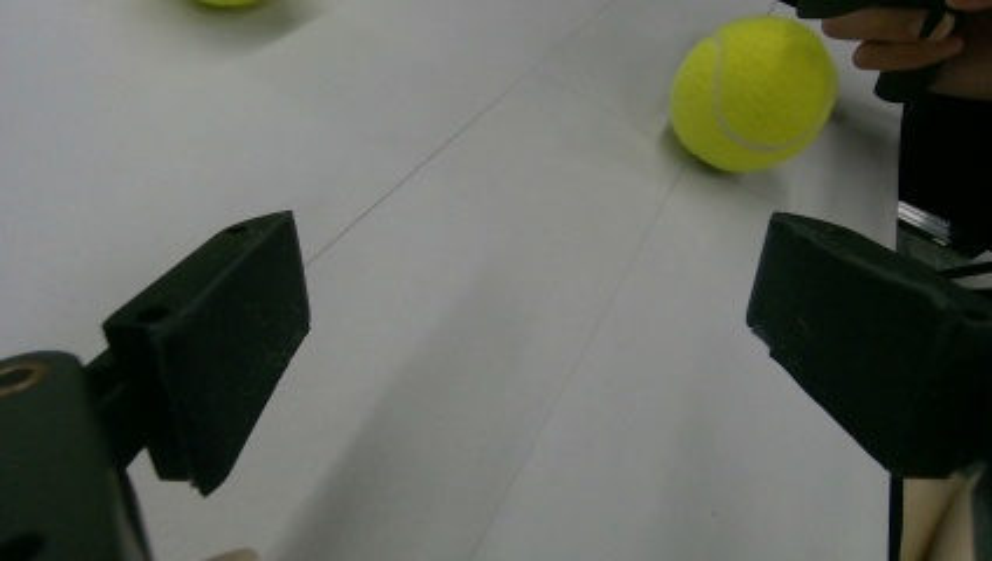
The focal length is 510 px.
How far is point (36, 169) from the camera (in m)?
0.16
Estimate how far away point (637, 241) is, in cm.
21.0
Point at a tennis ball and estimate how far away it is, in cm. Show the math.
Pixel: (756, 75)
Edge pixels: (713, 35), (794, 155)
Size in the image = sqrt((794 - 713)^2 + (155 - 35)^2) = 145 px
True size: about 6.3 cm
Distance from the camera = focal length * true size / size in the image = 510 * 6.3 / 145 = 22.2 cm
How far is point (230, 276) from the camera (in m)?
0.06
